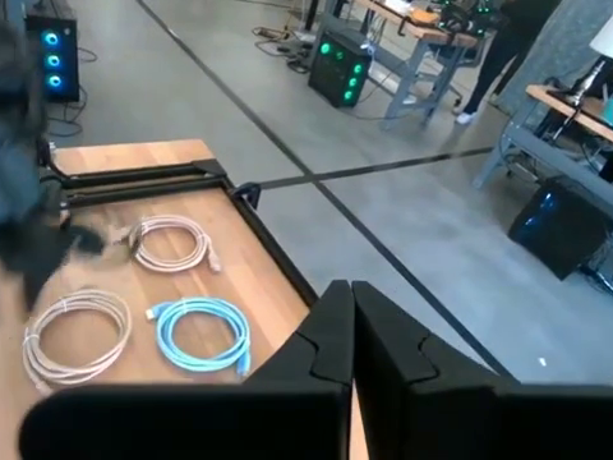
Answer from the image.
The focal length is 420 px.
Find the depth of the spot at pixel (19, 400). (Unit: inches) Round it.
Maybe 20 in.
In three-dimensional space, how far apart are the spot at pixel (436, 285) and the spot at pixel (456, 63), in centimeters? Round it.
My estimate is 242 cm.
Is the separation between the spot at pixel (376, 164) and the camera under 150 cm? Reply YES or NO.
NO
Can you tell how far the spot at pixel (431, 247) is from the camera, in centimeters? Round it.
246 cm or so.
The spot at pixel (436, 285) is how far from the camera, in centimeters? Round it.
That's 221 cm.
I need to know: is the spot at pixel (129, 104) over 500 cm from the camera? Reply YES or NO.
NO
